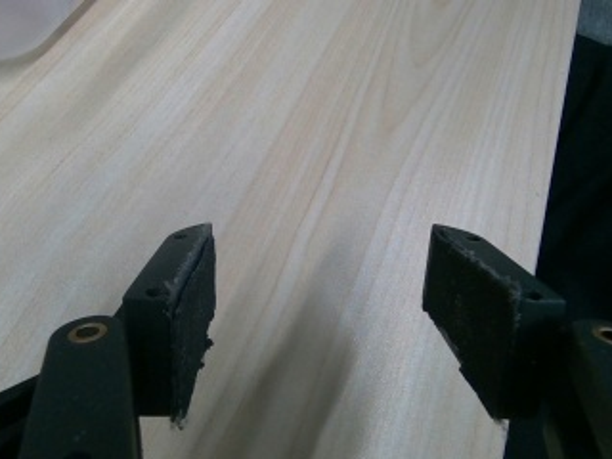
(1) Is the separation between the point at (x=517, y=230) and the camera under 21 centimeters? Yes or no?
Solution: yes
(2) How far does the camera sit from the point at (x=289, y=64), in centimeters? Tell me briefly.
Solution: The depth of the point at (x=289, y=64) is 16.8 centimeters.
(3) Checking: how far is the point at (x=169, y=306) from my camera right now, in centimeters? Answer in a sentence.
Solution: The distance from the camera to the point at (x=169, y=306) is 6.6 centimeters.
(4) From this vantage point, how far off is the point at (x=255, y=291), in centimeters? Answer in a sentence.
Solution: The point at (x=255, y=291) has a depth from the camera of 13.0 centimeters.
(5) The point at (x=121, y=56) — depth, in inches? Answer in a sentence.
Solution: The distance between the lens and the point at (x=121, y=56) is 6.0 inches.
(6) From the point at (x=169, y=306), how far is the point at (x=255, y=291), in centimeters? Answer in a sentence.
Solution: The direct distance between the point at (x=169, y=306) and the point at (x=255, y=291) works out to 6.4 centimeters.
